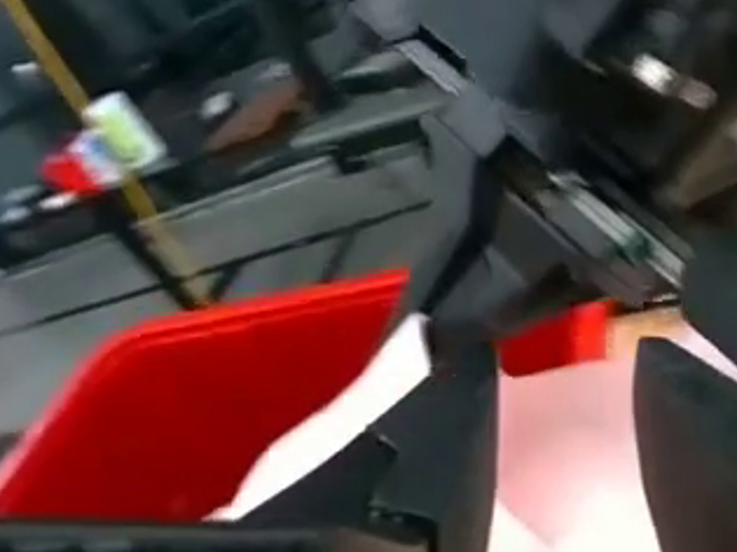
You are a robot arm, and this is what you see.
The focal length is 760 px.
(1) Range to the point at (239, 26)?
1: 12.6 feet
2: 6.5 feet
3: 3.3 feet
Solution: 1: 12.6 feet
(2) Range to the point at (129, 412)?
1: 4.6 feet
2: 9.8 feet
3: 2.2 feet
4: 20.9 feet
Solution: 3: 2.2 feet
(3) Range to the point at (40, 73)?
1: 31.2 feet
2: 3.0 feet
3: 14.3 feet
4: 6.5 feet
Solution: 3: 14.3 feet
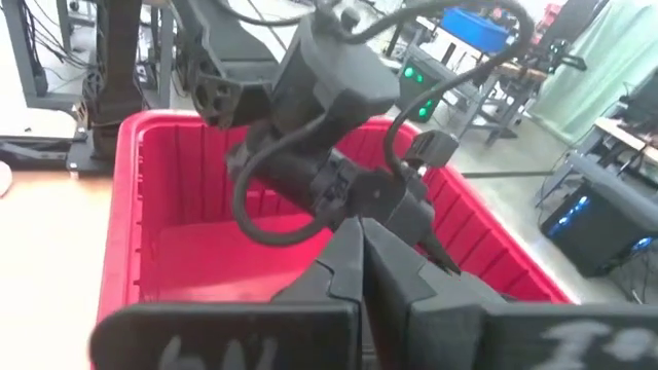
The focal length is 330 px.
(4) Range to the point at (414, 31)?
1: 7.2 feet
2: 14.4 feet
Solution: 2: 14.4 feet
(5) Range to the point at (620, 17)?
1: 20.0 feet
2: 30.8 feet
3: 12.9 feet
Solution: 3: 12.9 feet
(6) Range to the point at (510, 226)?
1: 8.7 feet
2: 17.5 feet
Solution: 1: 8.7 feet
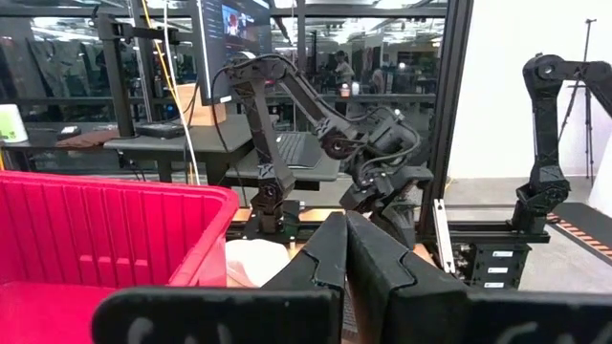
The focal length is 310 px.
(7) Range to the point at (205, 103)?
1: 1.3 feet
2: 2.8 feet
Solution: 2: 2.8 feet
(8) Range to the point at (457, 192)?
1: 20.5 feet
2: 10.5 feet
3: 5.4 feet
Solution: 2: 10.5 feet
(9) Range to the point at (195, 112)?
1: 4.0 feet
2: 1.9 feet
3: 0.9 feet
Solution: 1: 4.0 feet
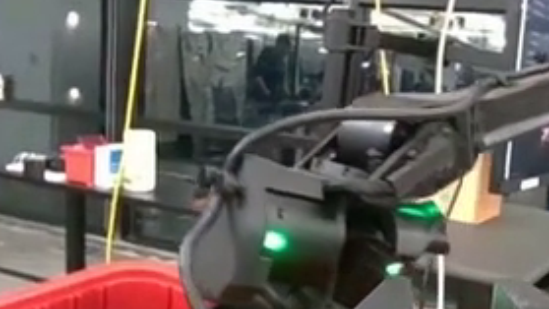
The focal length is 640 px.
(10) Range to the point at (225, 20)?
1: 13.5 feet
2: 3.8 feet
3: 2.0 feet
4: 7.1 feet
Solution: 1: 13.5 feet
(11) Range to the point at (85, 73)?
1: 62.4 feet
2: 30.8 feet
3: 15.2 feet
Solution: 3: 15.2 feet
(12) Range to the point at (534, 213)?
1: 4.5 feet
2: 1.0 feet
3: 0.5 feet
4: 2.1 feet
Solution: 1: 4.5 feet
